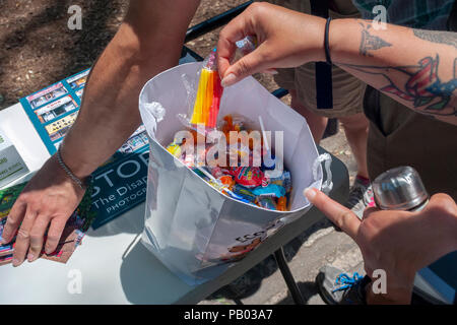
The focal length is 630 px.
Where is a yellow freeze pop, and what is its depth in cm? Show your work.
Pixel: (198, 103)
Edges: (195, 123), (203, 69)
Apparent size = sqrt((203 - 195)^2 + (123 - 69)^2) = 55 px
Physical size ≈ 8.2 cm
Distance = focal length * physical size / apparent size = 630 * 8.2 / 55 = 93.9 cm
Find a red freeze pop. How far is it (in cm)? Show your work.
Pixel: (215, 103)
Edges: (211, 127), (218, 75)
Apparent size = sqrt((218 - 211)^2 + (127 - 75)^2) = 52 px
Physical size ≈ 8.0 cm
Distance = focal length * physical size / apparent size = 630 * 8.0 / 52 = 96.9 cm
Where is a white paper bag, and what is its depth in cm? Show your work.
Pixel: (196, 203)
Edges: (194, 282), (233, 85)
Apparent size = sqrt((233 - 194)^2 + (282 - 85)^2) = 201 px
Physical size ≈ 29.9 cm
Distance = focal length * physical size / apparent size = 630 * 29.9 / 201 = 93.7 cm
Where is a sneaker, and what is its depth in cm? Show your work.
Pixel: (341, 286)
Edges: (316, 278), (365, 294)
Apparent size = sqrt((365 - 316)^2 + (294 - 278)^2) = 52 px
Physical size ≈ 11.7 cm
Distance = focal length * physical size / apparent size = 630 * 11.7 / 52 = 141.8 cm
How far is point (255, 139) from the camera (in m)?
1.010
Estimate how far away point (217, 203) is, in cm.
84.1
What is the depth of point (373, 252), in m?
0.838
